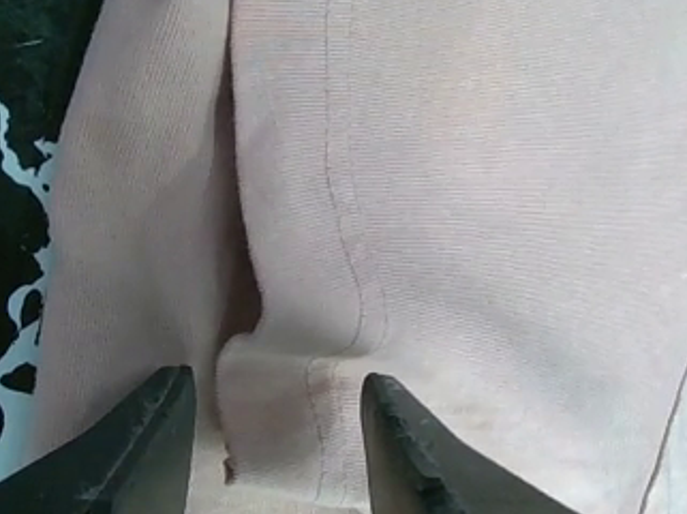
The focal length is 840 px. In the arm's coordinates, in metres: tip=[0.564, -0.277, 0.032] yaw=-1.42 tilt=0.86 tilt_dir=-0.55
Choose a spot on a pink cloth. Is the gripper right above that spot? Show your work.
Pink cloth: at (441, 108)
Where the gripper would land: (259, 386)
Gap right in the image ≈ 0.046 m
Gap up in the image ≈ 0.050 m
Image right, in the arm's axes = (cos(yaw), sin(yaw)) = (cos(-1.42), sin(-1.42)) = (0.150, -0.989)
Image up, in the arm's axes = (-sin(yaw), cos(yaw)) = (0.989, 0.150)
Move = gap right * image right + gap up * image up = 0.046 * (0.150, -0.989) + 0.050 * (0.989, 0.150) = (0.056, -0.038) m
Goal = tip + move = (0.564, -0.277) + (0.056, -0.038) = (0.620, -0.315) m
Length of the move = sqrt(0.056^2 + (-0.038)^2) = 0.068 m
Lined up (within 0.02 m)? 0.068 >= 0.02, so no
